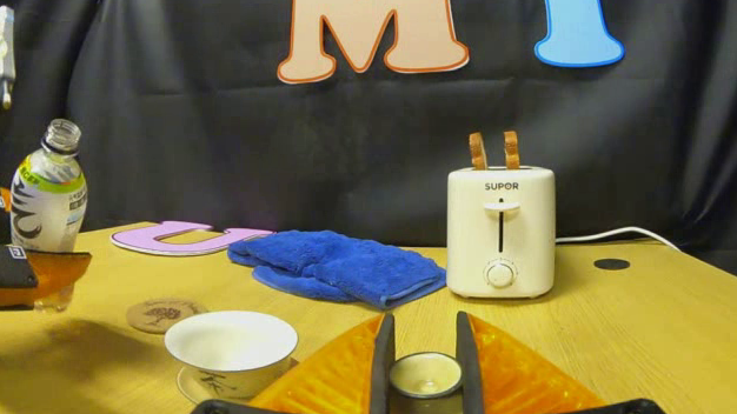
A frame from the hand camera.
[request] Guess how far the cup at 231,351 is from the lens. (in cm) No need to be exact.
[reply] 25 centimetres
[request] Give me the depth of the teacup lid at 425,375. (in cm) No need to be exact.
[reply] 12 centimetres
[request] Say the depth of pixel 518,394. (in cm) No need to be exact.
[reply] 9 centimetres
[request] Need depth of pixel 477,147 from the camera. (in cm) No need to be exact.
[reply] 51 centimetres
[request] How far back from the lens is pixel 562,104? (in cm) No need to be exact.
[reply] 61 centimetres
